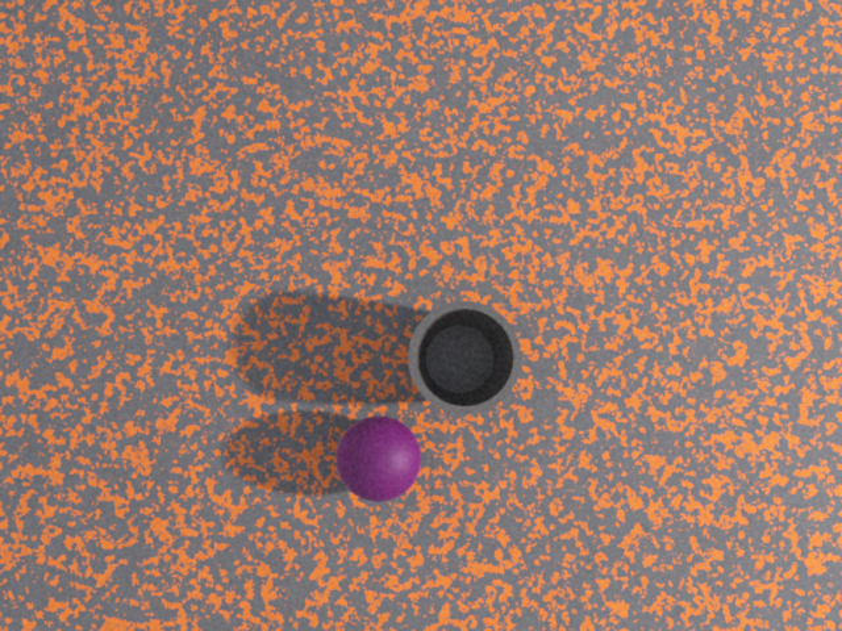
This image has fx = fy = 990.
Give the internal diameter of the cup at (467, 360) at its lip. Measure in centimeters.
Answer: 4.6 cm.
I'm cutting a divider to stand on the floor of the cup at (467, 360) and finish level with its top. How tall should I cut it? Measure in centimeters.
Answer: 4.8 cm.
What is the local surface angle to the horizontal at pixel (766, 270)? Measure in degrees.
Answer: 0°.
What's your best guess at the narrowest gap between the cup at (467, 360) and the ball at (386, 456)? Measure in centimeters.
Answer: 1.8 cm.
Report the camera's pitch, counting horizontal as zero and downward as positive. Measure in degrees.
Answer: 86°.
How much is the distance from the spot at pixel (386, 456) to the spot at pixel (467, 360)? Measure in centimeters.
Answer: 7.3 cm.
